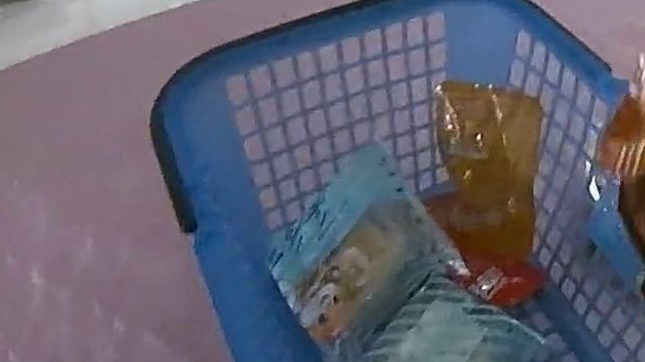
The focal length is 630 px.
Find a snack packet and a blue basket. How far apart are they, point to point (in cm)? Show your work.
Snack packet: pixel (490, 132), depth ≈ 29.2 cm
Blue basket: pixel (249, 127), depth ≈ 27.2 cm
Offset across the image ≈ 10.9 cm
Depth offset = 29.2 - 27.2 = 2.0 cm
Total distance = √(offset across the image² + depth offset²) = √(10.9² + 2.0²) = 11.1 cm
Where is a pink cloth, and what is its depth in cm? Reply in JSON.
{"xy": [72, 298], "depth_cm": 32.5}
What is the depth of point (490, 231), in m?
0.32
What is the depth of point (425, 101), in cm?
30.0
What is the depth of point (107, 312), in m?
0.32
